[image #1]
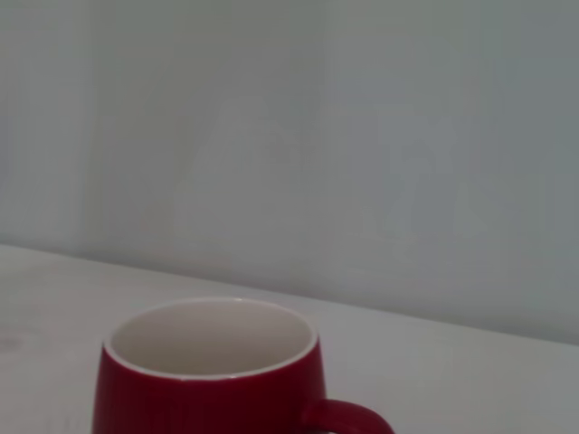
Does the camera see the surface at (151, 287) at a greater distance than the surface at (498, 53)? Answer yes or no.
yes

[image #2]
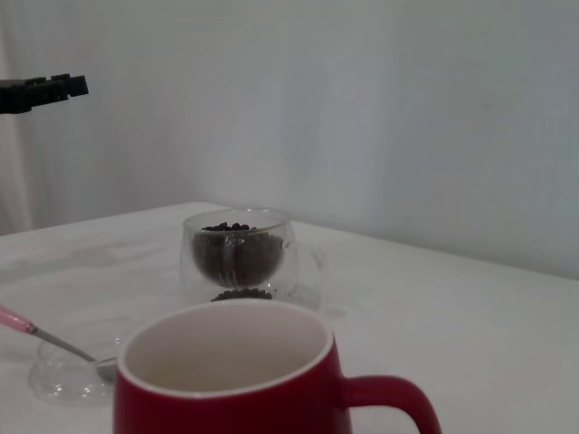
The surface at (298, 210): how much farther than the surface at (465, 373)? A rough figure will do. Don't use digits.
three hundred ninety-nine millimetres

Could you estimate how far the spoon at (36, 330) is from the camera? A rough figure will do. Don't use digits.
three hundred seventy-two millimetres

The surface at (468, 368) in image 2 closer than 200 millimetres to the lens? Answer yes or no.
no

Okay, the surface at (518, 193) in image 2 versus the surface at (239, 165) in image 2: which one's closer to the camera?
the surface at (518, 193) in image 2

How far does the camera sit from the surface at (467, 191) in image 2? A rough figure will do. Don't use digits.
five hundred fifty-four millimetres

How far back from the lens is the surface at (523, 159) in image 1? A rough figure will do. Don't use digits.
four hundred thirty-five millimetres

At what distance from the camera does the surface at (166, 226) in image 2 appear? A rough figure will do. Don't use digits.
seven hundred thirty-eight millimetres

